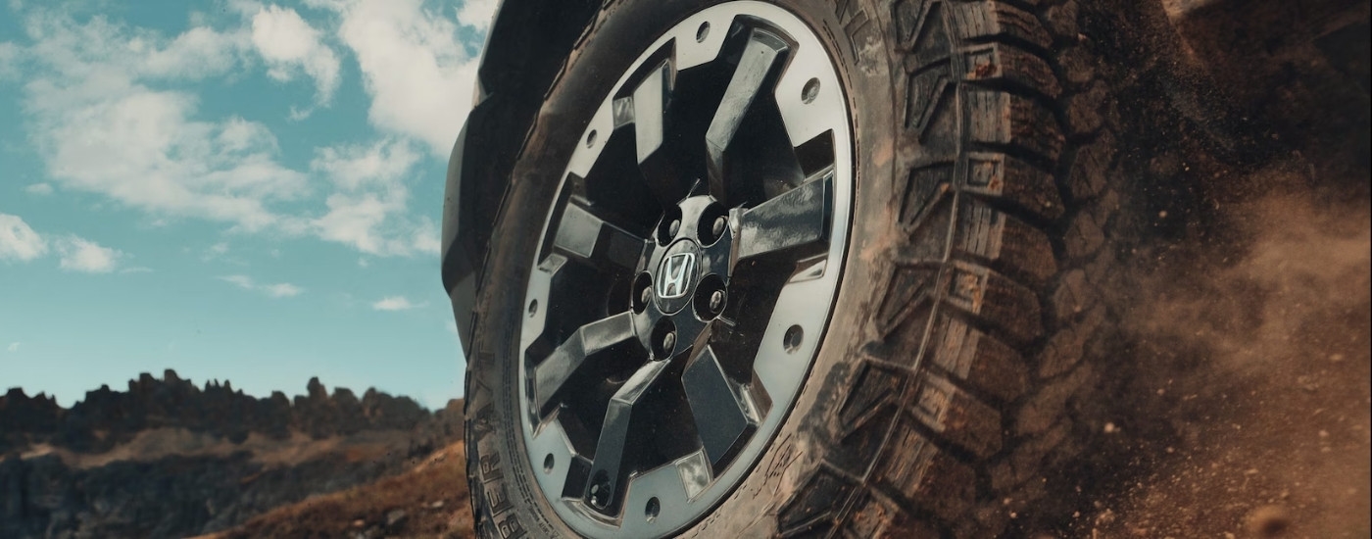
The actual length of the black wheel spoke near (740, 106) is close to 130 millimetres.
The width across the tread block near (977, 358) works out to 29 millimetres.
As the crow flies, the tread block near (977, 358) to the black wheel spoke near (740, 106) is 336 millimetres.
